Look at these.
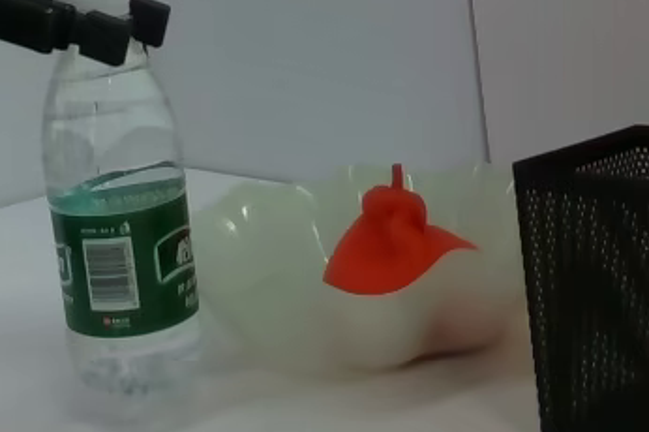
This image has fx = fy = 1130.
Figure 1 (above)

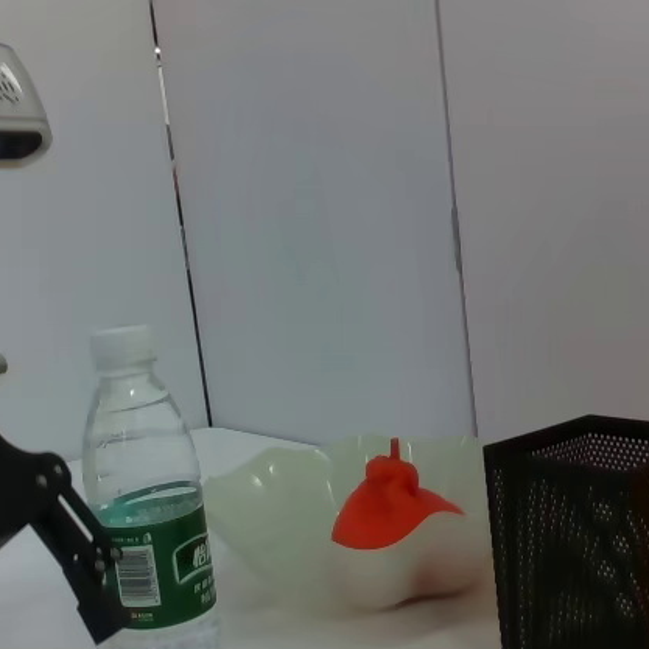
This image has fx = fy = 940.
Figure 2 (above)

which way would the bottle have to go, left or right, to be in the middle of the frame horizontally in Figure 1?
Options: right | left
right
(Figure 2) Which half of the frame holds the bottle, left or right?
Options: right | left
left
